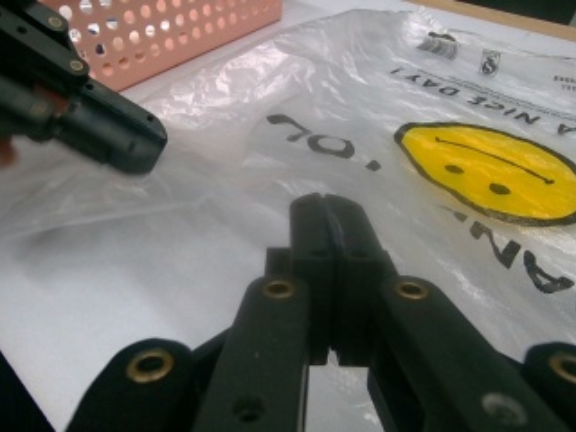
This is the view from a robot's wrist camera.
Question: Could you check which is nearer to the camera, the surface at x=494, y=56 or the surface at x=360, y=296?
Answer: surface at x=360, y=296

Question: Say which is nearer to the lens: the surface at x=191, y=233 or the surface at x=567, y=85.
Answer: surface at x=191, y=233

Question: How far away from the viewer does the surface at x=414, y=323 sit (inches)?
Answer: 2.5

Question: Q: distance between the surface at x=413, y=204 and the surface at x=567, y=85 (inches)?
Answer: 8.2

